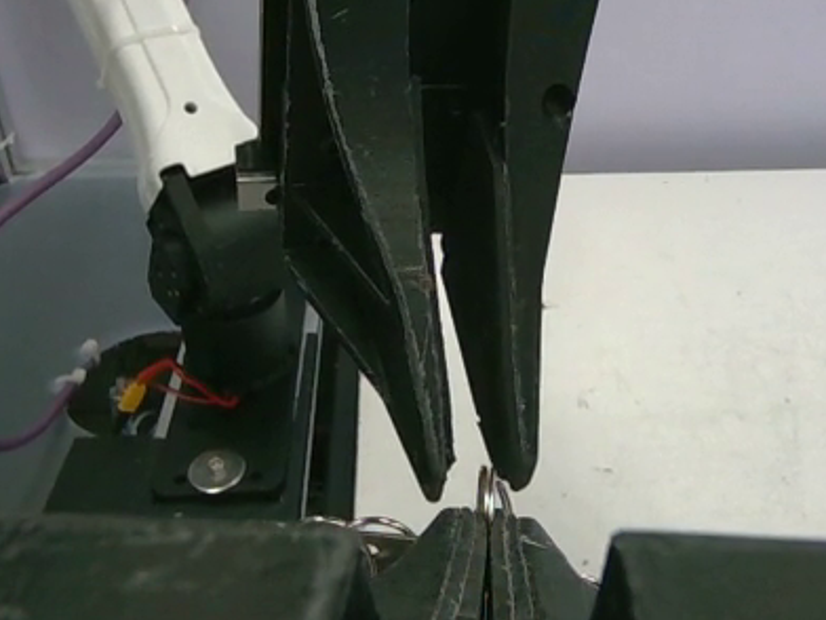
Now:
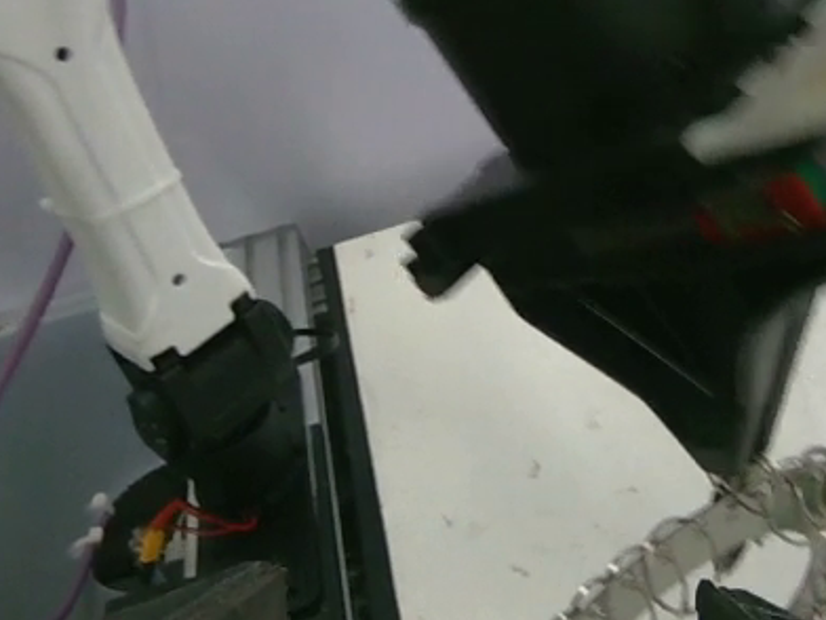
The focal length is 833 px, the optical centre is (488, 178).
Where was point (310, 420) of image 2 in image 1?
[308, 329]
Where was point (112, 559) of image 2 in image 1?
[89, 403]
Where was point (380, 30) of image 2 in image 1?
hidden
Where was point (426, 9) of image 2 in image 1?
moved
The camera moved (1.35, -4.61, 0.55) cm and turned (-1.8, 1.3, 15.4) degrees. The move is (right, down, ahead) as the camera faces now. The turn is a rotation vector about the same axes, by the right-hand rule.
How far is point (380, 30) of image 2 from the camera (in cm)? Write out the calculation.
Same point in image 1: hidden, so can't triangulate
Depth by eye ≈ 70.1 cm
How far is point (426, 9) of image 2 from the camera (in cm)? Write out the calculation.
Same point in image 1: it moved, so can't triangulate
Depth by eye ≈ 13.8 cm
